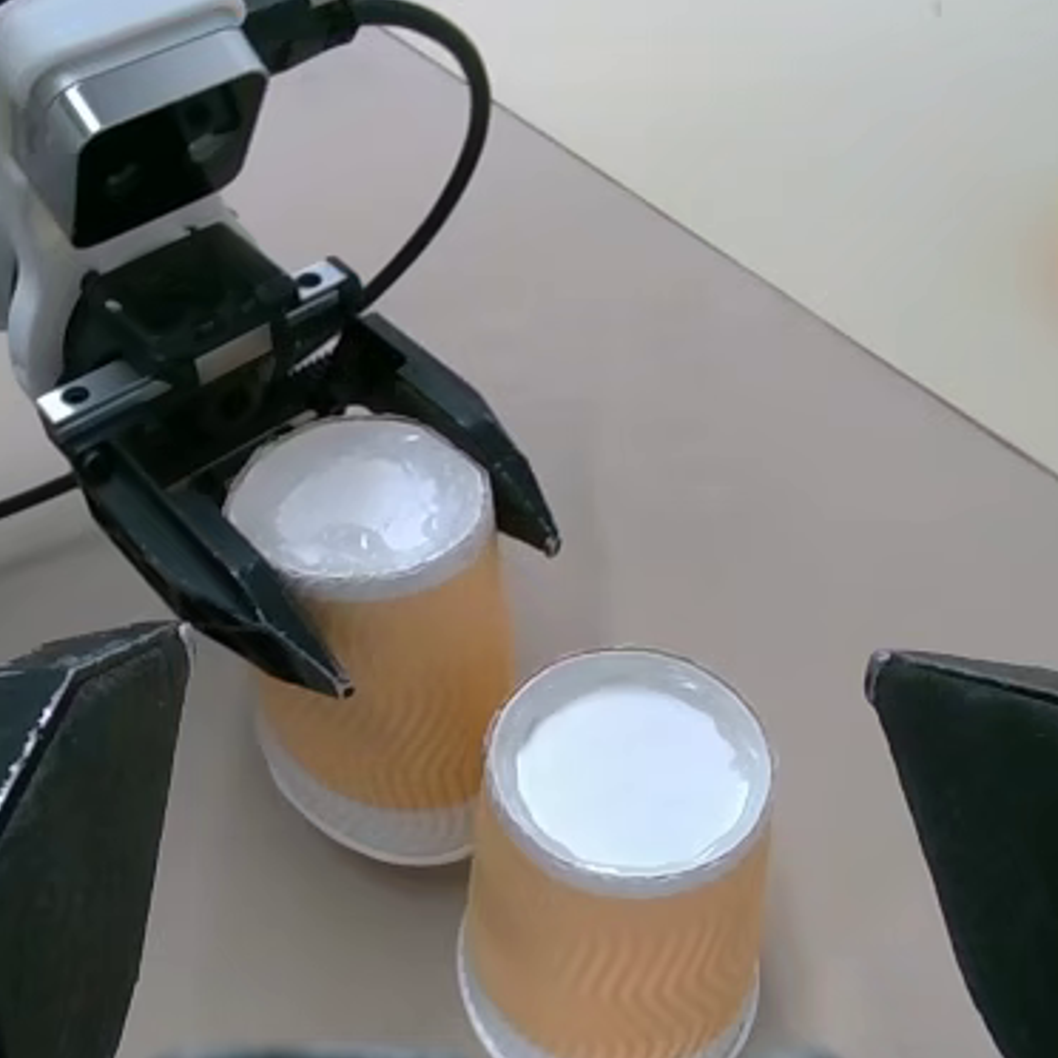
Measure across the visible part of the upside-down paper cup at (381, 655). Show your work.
Physical size ≈ 10.8 cm
Edges: (347, 415), (411, 866)
Size in pixels = sqrt((411 - 347)^2 + (866 - 415)^2) = 456 px
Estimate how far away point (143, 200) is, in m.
0.227
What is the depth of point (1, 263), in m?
0.268
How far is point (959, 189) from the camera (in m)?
0.498
